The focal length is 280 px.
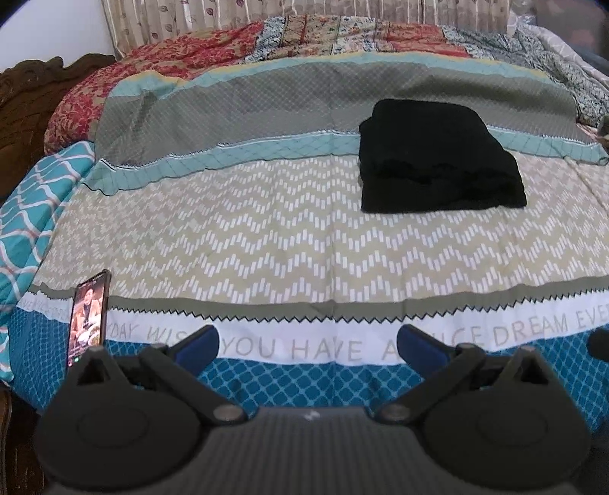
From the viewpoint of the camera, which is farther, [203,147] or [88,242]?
[203,147]

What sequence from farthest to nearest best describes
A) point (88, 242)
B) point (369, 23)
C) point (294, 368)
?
point (369, 23) > point (88, 242) > point (294, 368)

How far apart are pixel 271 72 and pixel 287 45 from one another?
35.4 centimetres

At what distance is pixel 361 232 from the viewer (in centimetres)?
31.1

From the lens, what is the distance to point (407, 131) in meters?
0.35

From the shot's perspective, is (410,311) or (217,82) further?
(217,82)

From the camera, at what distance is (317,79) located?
531 millimetres

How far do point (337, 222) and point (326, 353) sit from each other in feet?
0.52

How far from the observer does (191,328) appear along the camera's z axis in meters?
0.26

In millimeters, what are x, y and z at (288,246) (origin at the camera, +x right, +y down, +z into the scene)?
(-25, -16, 310)

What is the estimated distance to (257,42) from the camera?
2.401 feet

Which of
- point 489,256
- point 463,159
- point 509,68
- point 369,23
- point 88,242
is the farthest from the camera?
point 369,23

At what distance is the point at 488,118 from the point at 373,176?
0.36m

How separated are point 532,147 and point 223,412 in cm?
59.5

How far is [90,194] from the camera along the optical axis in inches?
19.80

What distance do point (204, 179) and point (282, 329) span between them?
0.31m

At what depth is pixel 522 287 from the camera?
224mm

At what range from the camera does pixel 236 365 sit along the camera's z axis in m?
0.23

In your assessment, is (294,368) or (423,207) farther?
(423,207)

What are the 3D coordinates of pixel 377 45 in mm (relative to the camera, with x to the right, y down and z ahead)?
(188, -615, 623)

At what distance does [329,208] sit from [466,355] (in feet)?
0.91

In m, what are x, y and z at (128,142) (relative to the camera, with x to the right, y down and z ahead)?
(-0.460, -0.298, 0.559)

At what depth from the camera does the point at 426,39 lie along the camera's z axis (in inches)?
27.86
